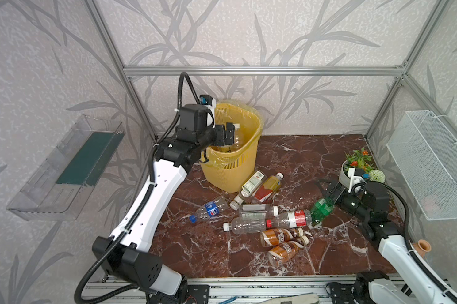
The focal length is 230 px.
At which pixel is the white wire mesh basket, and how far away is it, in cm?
(446, 180), 63.7 cm
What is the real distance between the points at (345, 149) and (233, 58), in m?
0.718
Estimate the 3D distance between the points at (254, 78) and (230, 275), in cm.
80.7
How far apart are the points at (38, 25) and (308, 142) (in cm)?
110.0
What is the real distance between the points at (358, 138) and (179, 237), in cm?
101.7
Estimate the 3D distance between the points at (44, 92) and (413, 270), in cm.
102.0
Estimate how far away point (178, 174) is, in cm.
48.8
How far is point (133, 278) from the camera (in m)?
0.423
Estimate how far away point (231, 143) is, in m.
0.679
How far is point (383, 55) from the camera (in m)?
0.931
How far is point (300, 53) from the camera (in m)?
0.931
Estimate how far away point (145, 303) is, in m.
0.730
